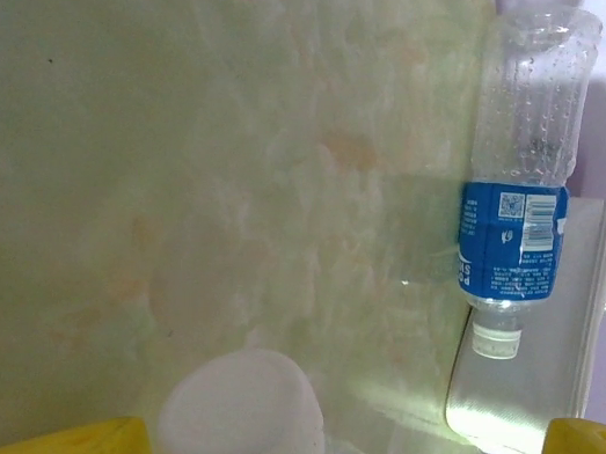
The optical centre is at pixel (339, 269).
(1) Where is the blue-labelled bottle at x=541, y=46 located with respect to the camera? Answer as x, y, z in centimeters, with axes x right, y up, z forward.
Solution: 11.2, 12.4, 25.0
